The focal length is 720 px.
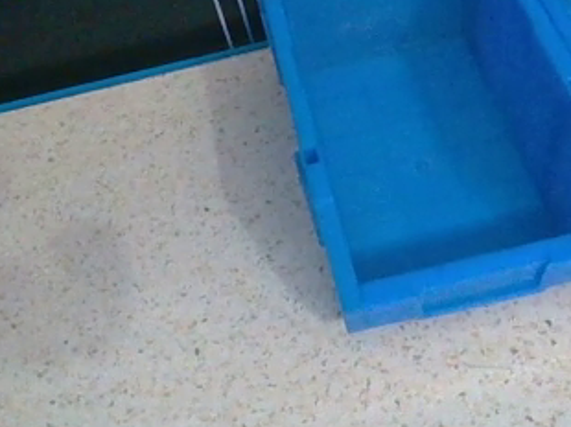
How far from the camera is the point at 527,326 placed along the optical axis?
0.433m

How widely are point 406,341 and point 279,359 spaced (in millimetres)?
77

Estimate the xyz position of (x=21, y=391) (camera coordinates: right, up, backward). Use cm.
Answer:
(-17.4, -11.6, -46.7)

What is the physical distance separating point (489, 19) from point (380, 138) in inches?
4.25

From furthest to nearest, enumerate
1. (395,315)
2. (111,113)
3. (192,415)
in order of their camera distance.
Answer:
(111,113)
(192,415)
(395,315)

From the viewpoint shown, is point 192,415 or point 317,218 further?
point 192,415

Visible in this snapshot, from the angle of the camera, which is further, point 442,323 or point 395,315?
point 442,323

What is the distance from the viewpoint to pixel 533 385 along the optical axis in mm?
415

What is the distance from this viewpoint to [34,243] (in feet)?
1.723

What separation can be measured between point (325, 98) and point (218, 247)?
142mm

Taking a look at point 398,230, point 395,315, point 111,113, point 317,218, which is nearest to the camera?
point 317,218

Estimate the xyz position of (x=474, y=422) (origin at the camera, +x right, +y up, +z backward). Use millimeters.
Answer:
(103, -114, -411)

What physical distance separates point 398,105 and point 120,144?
0.217 meters

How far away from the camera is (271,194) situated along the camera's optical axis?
1.676 ft

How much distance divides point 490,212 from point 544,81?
9.9 cm

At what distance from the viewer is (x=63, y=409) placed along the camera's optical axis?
455mm

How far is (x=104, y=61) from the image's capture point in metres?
0.605

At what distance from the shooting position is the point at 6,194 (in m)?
0.555

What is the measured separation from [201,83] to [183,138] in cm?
5.6

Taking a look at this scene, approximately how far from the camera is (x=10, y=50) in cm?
58.2

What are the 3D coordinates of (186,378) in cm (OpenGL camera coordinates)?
(-6.2, -10.2, -45.2)

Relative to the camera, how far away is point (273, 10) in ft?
1.475

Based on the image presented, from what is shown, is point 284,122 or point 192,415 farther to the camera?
point 284,122
